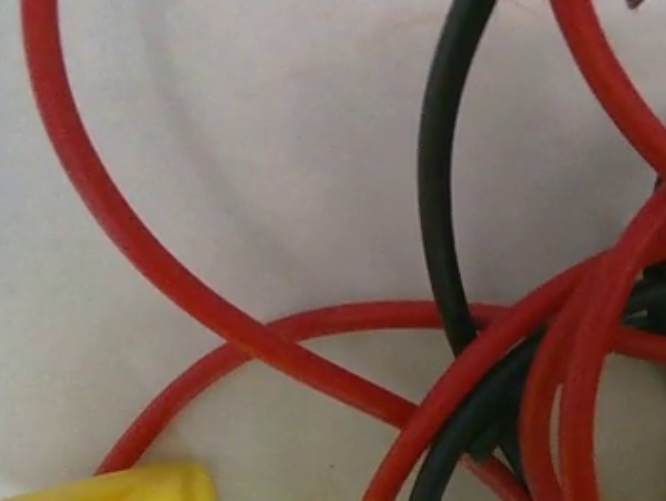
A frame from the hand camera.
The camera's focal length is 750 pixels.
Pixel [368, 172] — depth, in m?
0.086 m
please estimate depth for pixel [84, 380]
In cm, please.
9.4 cm
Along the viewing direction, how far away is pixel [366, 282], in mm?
88 mm
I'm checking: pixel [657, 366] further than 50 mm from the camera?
Yes
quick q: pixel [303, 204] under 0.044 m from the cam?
No
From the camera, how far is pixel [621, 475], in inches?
3.5 in
